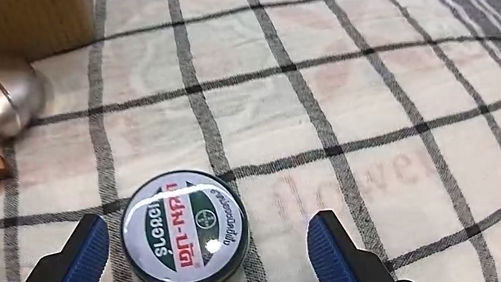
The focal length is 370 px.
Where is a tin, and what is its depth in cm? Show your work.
Location: (186, 237)
Opposite edges: (126, 252), (245, 211)
Apparent size = √((245 - 126)² + (252 - 211)²) = 126 px
Physical size ≈ 4.6 cm
Distance = focal length × physical size / apparent size = 370 × 4.6 / 126 = 13.5 cm
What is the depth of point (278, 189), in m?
0.155
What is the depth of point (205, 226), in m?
0.128
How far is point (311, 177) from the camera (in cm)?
15.8
